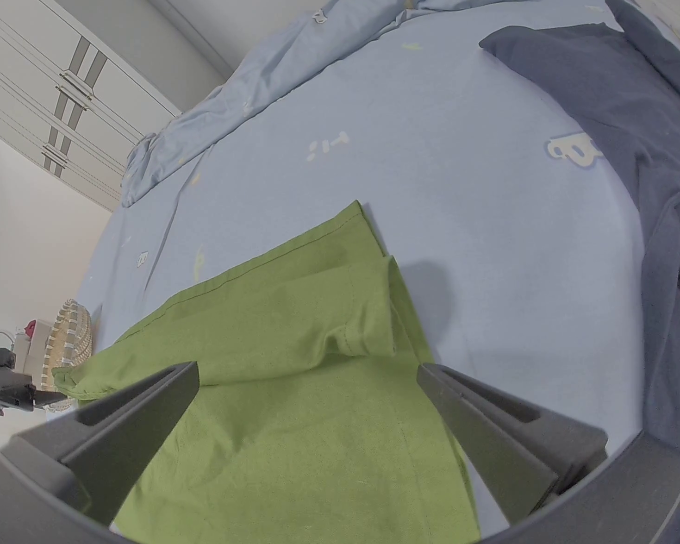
distance camera the surface at (97, 291)
Measure in centimetres.
Answer: 46.8 cm from the camera.
Is it more than 22 cm from the camera to the surface at (492, 291)? (yes/no)
Answer: No
Compute the depth of the surface at (234, 412) in camera coordinates. Measure in centimetres.
Answer: 14.4 cm or so.
how far away is the surface at (194, 450) from the camera in this shot
Measure in centimetres.
Answer: 13.9 cm, roughly.
Measure how far the surface at (492, 291) and the surface at (194, 450) are from each other. Measure in centimetres.
Answer: Around 22.9 cm, point to point.
